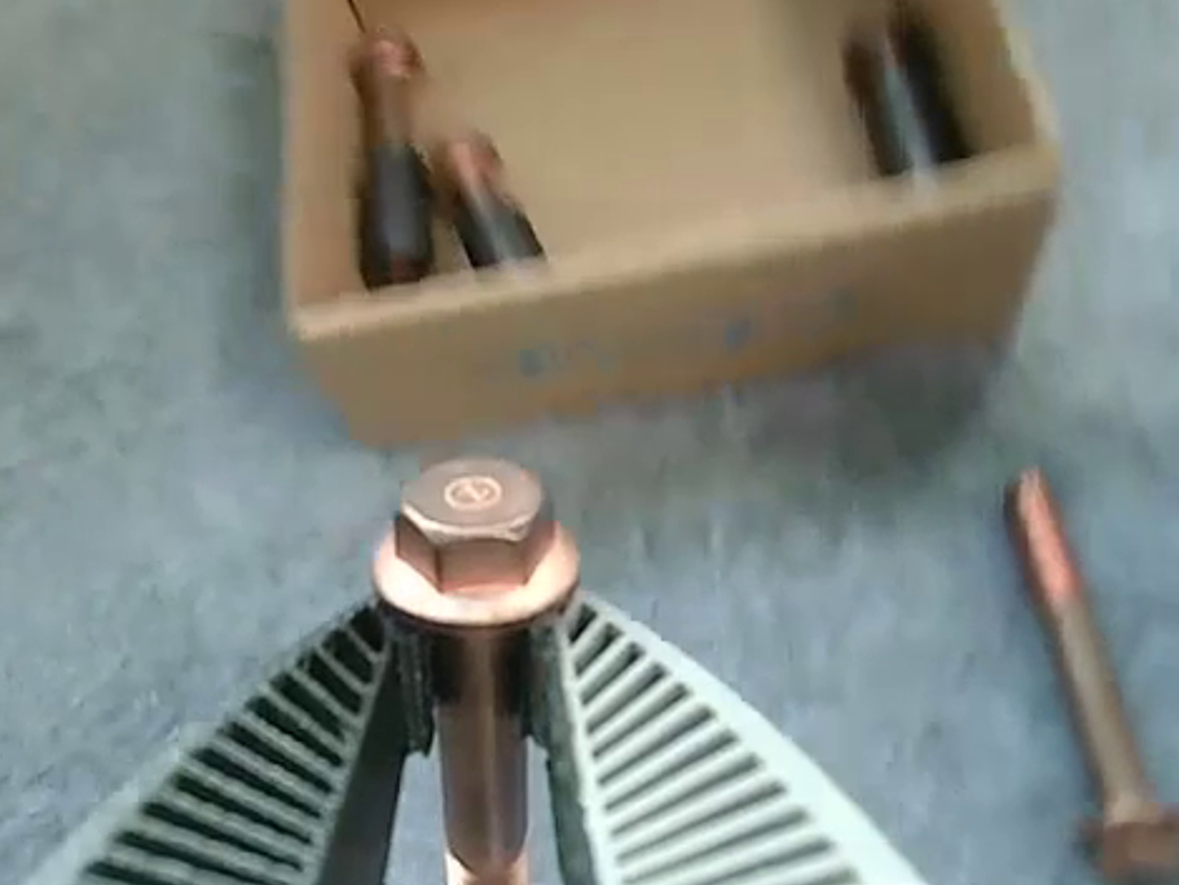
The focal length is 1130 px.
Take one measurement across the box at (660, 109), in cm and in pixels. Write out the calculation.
Actual span: about 15.6 cm
Edges: (286, 160), (1024, 60)
Span in pixels = sqrt((1024 - 286)^2 + (160 - 60)^2) = 745 px
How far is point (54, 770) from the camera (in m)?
0.26
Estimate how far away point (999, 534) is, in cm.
22.8
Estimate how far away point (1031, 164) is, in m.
0.20
